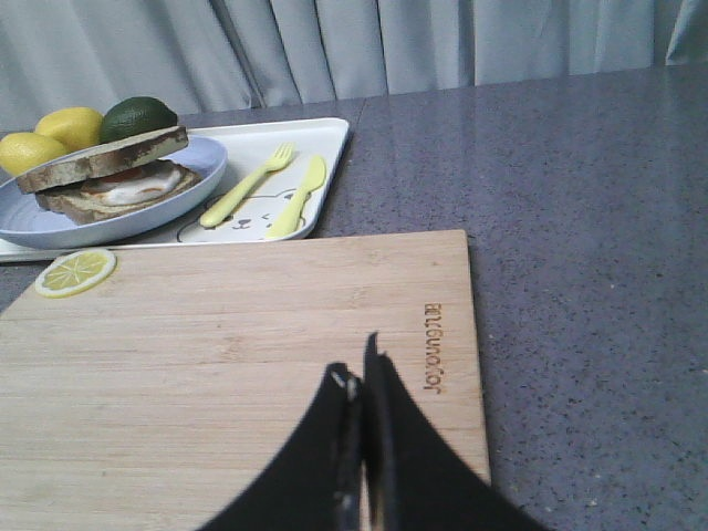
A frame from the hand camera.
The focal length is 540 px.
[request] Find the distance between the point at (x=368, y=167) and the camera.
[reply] About 55.1 centimeters.
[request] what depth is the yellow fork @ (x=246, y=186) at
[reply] About 52.6 centimeters.
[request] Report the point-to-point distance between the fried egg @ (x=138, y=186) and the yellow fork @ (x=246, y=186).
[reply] About 9.7 centimeters.
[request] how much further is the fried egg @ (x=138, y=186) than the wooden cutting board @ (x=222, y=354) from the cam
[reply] About 15.6 centimeters.
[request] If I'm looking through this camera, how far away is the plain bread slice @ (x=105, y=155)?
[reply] About 46.3 centimeters.
